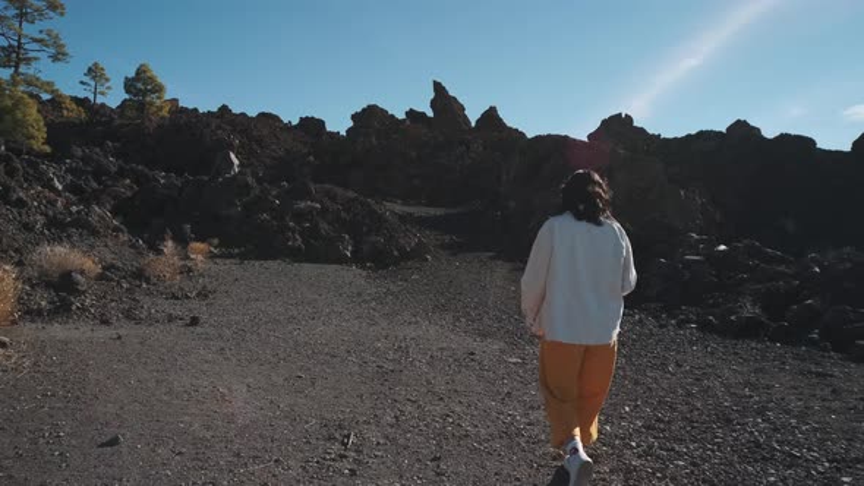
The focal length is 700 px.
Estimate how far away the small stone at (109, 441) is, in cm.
471.9
